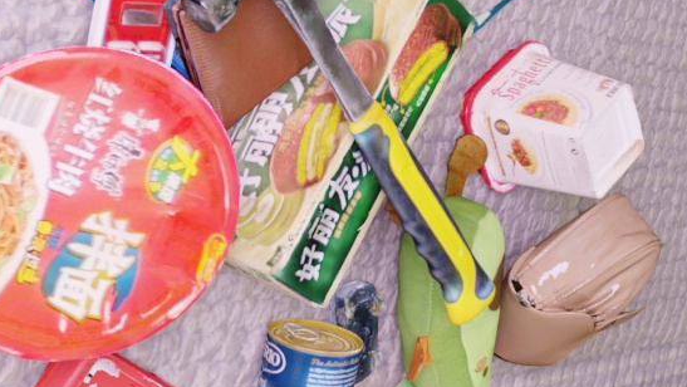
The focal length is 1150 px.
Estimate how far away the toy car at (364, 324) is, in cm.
94.7
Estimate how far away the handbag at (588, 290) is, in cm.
103.4
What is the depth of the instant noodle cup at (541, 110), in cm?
100.5
